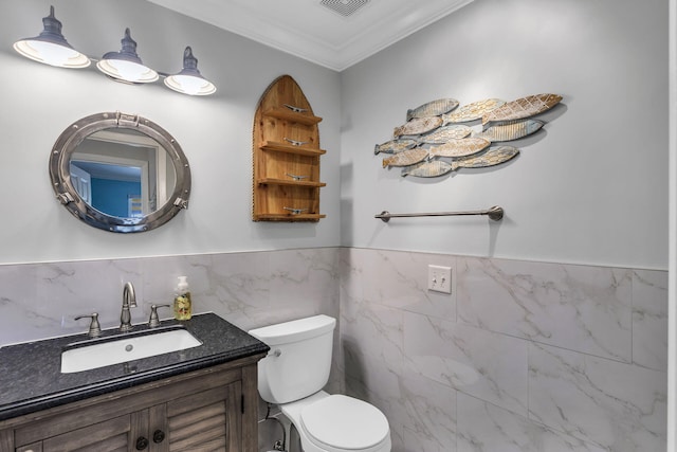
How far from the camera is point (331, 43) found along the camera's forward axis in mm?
2131

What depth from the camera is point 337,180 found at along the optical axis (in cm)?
230

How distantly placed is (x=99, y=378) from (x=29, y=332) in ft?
1.86

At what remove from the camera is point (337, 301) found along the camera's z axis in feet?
7.52

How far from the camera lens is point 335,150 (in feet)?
7.52

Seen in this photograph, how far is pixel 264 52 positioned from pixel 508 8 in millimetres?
1245

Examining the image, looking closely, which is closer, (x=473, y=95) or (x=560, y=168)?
(x=560, y=168)

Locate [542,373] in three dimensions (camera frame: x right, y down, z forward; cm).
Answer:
(80, 58, 136)

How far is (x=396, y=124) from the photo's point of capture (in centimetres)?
194

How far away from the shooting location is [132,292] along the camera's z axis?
1442 millimetres

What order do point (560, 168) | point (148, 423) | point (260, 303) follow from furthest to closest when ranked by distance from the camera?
point (260, 303) > point (560, 168) > point (148, 423)

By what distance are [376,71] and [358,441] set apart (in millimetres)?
1928

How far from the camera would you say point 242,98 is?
1.89 m

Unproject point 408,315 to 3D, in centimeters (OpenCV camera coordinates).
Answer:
(38, 48, 186)

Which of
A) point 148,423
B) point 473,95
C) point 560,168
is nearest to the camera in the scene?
point 148,423

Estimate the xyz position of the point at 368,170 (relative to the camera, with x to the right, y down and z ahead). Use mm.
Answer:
(183, -333, 2104)

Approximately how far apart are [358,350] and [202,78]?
1735 millimetres

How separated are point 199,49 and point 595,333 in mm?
2113

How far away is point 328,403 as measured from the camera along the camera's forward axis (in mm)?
1729

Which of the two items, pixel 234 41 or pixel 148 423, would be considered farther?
pixel 234 41

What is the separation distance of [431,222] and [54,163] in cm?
166

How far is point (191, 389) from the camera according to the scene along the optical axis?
120 cm

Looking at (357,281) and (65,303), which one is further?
(357,281)
